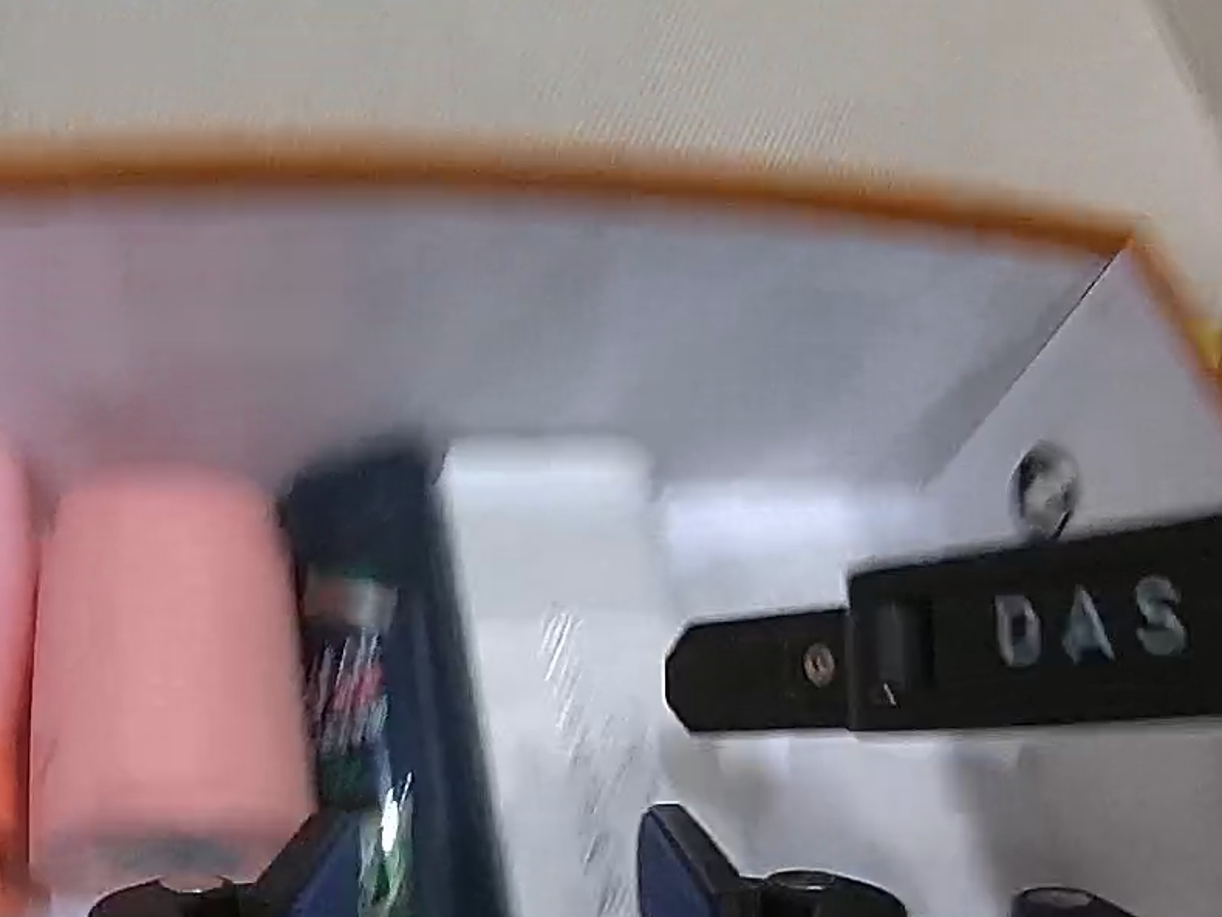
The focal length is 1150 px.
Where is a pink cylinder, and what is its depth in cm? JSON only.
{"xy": [169, 758], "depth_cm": 19.0}
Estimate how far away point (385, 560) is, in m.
0.240
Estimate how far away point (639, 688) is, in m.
0.244
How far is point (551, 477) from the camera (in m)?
0.262
